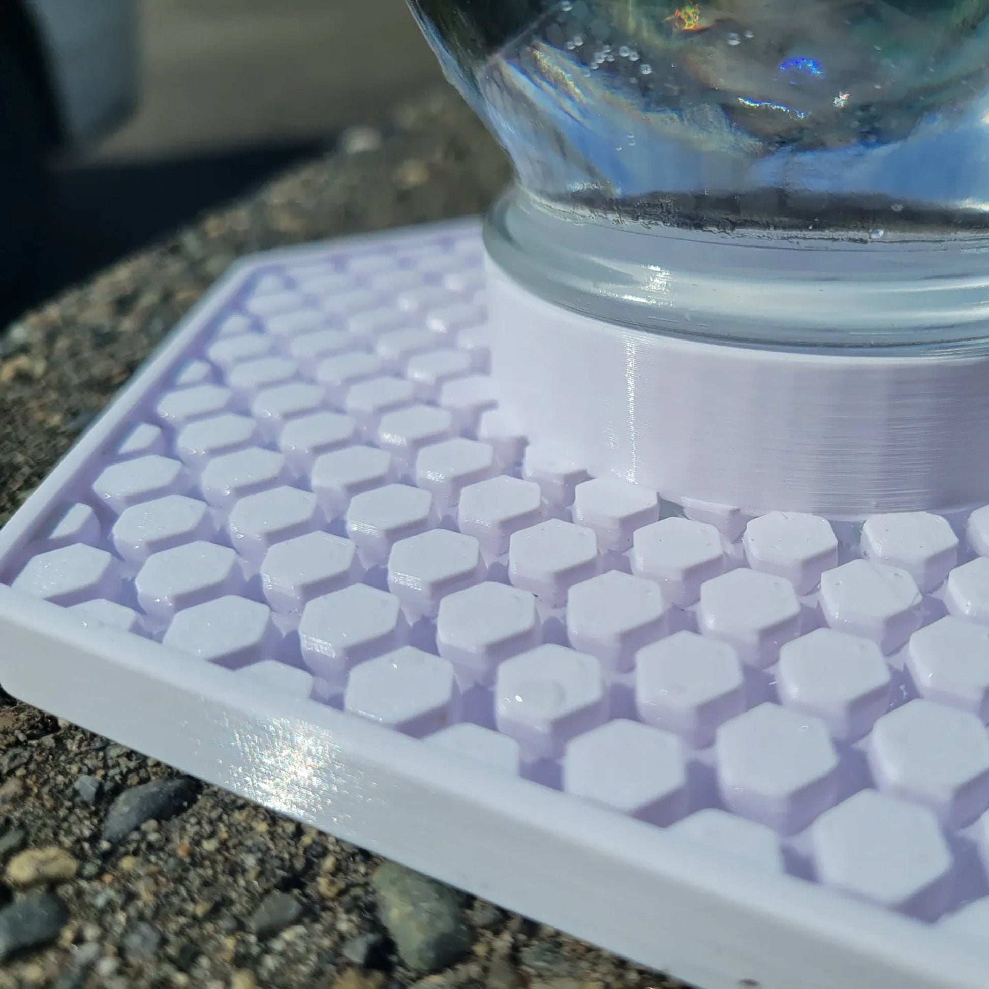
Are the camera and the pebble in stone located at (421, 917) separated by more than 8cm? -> Yes.
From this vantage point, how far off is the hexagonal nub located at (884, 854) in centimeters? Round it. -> 11cm.
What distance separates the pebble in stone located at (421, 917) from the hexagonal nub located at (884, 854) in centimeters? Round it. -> 3cm.
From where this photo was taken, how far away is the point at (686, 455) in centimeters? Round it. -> 14cm.
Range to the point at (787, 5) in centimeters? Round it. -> 14cm.
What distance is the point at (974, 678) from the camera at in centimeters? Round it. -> 12cm.
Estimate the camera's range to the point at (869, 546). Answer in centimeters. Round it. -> 14cm.
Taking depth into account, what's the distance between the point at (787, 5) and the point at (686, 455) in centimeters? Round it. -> 4cm.
